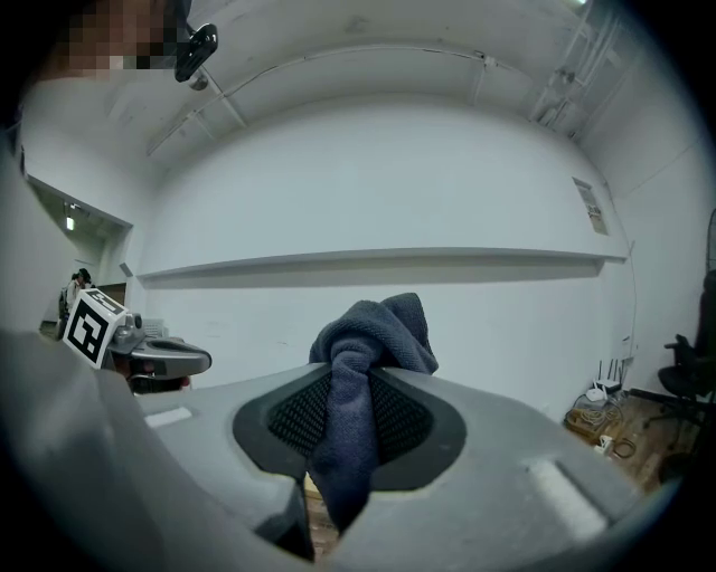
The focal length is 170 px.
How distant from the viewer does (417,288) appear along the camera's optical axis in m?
0.87

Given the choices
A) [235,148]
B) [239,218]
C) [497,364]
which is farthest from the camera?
[235,148]

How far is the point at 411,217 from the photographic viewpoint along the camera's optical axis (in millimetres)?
777

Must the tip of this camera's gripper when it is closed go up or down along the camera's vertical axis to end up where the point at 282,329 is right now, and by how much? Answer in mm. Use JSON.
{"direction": "down", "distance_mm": 211}

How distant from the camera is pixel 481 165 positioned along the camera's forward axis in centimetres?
77.4

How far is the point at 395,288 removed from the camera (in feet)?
2.91

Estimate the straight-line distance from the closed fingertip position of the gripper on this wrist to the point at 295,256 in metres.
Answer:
0.83

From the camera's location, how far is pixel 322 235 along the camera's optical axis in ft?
2.69

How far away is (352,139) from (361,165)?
0.28 metres

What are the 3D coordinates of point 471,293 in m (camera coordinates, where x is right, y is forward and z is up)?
(0.630, 0.824, -0.050)

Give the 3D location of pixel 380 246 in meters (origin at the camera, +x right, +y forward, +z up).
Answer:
(0.113, 0.772, 0.177)

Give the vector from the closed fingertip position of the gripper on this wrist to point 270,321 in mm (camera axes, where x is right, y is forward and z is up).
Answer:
(-516, 838, -171)

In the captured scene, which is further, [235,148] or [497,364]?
[235,148]

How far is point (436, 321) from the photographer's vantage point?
829 mm

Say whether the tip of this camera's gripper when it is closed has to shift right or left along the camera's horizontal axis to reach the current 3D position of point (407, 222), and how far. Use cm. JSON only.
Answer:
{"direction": "right", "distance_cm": 25.5}

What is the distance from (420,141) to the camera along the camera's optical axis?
851mm

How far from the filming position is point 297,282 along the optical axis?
96.4cm

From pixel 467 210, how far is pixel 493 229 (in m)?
0.17

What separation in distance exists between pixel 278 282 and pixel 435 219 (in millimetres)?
950

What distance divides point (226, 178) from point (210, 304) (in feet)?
3.31

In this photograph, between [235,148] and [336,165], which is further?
[235,148]

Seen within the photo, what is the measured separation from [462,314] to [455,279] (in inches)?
7.55

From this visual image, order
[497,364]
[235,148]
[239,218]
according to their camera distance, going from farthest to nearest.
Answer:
[235,148], [239,218], [497,364]

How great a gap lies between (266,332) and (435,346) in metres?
0.97

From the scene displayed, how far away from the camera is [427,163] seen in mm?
818

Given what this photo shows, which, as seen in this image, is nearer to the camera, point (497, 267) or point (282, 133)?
point (497, 267)

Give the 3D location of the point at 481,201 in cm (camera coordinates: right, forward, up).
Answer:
(67.8, 74.1, 45.0)
